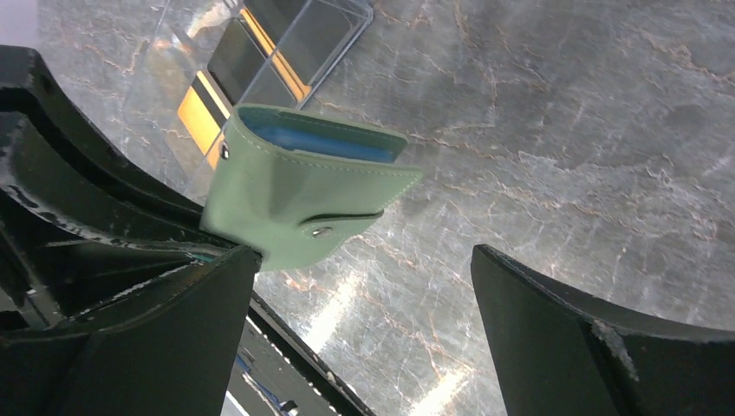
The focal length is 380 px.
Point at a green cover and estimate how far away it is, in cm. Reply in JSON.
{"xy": [295, 199], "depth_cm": 14.8}
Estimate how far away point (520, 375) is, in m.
0.104
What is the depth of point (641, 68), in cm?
17.6
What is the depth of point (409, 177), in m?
0.154
